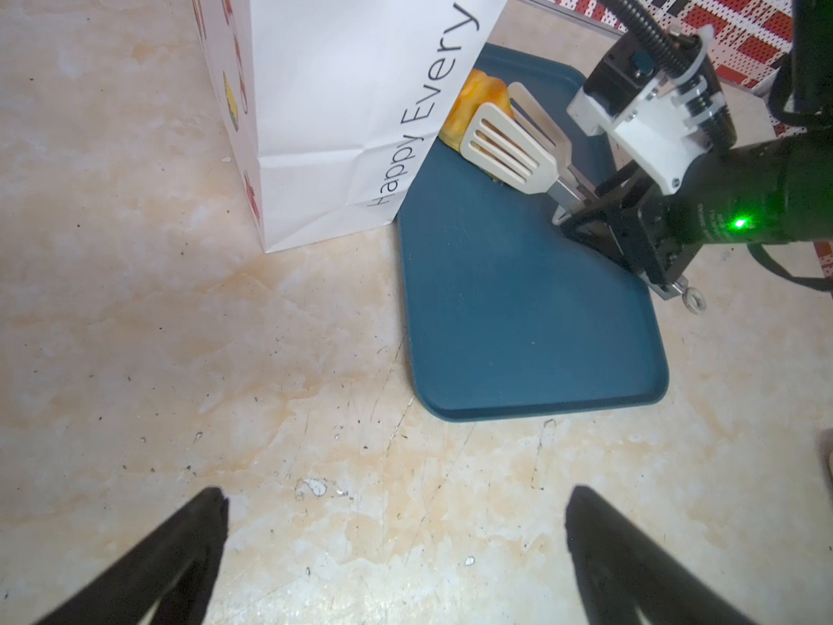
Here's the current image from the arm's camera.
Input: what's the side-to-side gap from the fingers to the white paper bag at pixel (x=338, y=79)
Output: For the white paper bag: 0.9 inches to the left.
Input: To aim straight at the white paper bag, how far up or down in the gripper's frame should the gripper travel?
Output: Roughly 4.0 inches up.
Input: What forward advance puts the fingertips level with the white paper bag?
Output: 4.5 inches in the pointing direction.
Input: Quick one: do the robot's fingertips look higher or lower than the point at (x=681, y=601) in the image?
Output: In the image, the robot's fingertips appear higher than the point at (x=681, y=601).
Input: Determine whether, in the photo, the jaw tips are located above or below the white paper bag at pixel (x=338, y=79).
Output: In the photo, the jaw tips are below the white paper bag at pixel (x=338, y=79).
